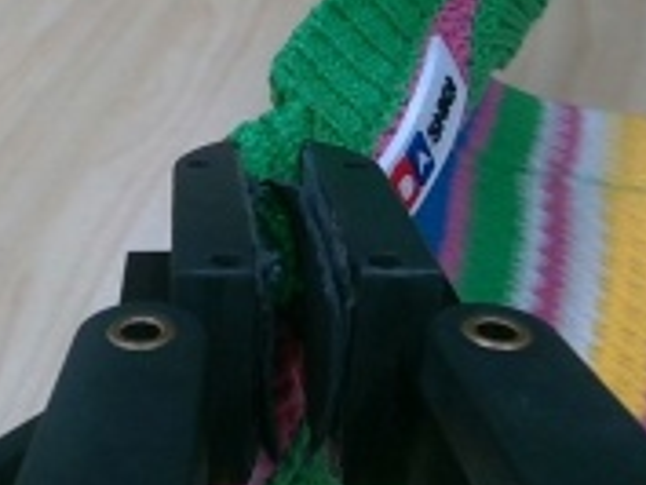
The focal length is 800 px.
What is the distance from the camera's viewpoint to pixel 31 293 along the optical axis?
0.754 feet

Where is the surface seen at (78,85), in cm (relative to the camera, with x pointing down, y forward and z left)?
(-5.6, 27.4, 8.8)

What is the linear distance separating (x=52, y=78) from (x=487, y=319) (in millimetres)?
237

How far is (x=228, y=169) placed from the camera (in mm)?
103

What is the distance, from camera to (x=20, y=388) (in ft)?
0.703

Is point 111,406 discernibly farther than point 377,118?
No

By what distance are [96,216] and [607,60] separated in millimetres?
167

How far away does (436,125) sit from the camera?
142 millimetres

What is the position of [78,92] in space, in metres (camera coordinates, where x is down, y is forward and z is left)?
(-0.053, 0.272, 0.087)

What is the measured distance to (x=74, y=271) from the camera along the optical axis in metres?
0.233

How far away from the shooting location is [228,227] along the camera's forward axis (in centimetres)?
8.9

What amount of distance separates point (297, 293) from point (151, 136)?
172 millimetres

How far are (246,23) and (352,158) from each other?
0.191 meters

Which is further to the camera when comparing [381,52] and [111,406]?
[381,52]

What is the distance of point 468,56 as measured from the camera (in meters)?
0.153

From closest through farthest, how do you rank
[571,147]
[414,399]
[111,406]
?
[111,406], [414,399], [571,147]

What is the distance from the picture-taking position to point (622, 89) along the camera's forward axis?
253 mm

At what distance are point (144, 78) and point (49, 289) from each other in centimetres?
8.7

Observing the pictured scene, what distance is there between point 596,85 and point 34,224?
180mm

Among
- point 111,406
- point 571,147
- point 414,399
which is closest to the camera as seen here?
point 111,406

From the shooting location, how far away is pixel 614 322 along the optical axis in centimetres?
20.8

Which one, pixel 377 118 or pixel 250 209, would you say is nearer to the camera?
pixel 250 209

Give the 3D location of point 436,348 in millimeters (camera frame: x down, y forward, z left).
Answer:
(10, 76, -10)
